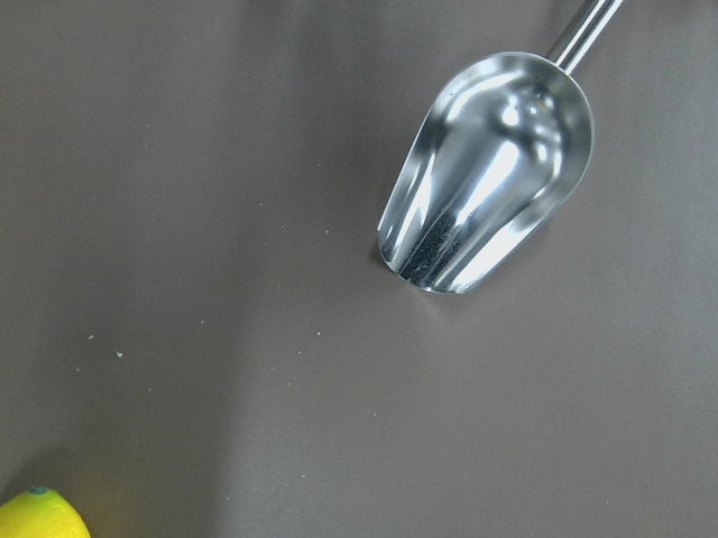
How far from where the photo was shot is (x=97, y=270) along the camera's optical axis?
0.306 meters

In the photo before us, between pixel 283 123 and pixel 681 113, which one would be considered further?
pixel 681 113

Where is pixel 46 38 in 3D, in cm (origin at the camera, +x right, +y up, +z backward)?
(-18.7, 13.7, -30.8)

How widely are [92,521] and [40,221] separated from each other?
0.178 meters

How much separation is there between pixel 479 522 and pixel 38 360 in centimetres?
28.3

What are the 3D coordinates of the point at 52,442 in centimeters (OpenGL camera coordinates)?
(-17.9, -10.2, -30.0)

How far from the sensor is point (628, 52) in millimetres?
349

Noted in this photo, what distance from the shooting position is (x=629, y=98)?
0.348 metres

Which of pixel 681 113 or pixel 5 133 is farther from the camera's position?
pixel 681 113

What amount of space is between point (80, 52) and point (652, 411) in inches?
16.74

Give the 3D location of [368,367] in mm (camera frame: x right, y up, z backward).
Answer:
(5, -62, -322)

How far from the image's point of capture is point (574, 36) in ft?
1.012

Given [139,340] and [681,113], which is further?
[681,113]

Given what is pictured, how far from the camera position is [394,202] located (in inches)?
12.36

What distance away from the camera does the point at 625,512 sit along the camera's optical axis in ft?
1.100

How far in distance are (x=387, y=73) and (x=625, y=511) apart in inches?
12.68

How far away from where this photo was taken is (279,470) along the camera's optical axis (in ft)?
1.027

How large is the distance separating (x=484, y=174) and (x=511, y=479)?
0.631ft

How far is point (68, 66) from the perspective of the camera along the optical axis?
30.9 cm

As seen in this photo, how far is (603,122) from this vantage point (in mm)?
345

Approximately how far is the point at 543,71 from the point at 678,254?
0.523ft
